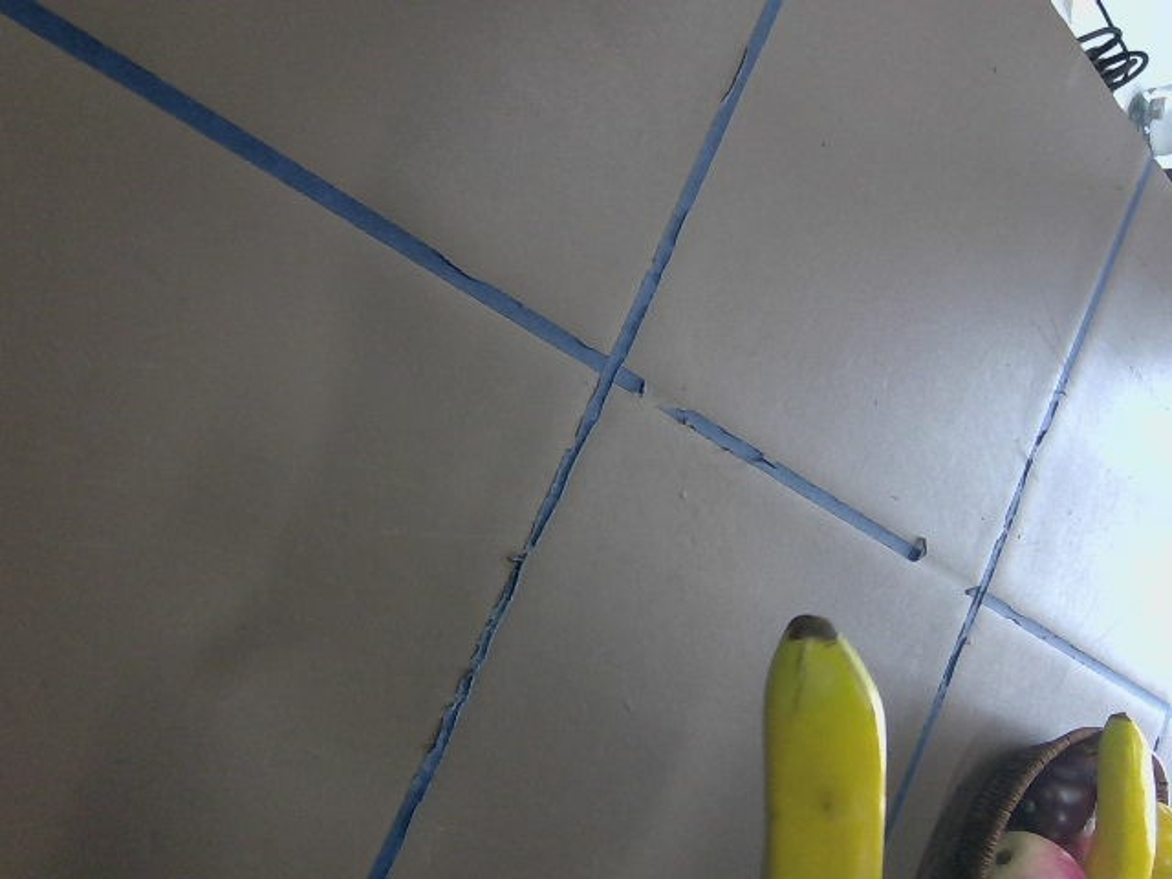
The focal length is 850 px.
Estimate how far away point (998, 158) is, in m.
0.603
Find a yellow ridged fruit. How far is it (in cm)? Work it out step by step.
Position in the image: (824, 705)
Edge pixels: (766, 747), (885, 747)
Size in the image = 885 − 766 = 119 px
Actual size ≈ 3.3 cm
Depth = focal length × actual size / size in the image = 850 × 3.3 / 119 = 23.6 cm
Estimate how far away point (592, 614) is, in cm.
46.7
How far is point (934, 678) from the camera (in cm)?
64.5
